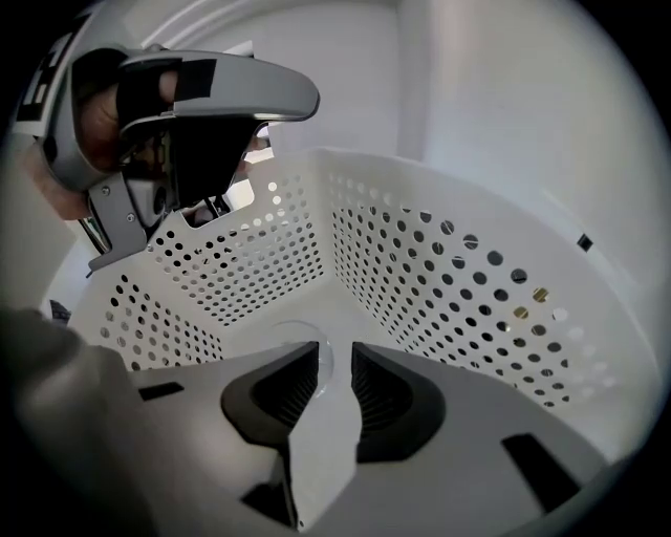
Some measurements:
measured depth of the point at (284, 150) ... 116.2 centimetres
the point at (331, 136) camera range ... 108.6 centimetres
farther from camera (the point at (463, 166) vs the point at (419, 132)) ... the point at (419, 132)
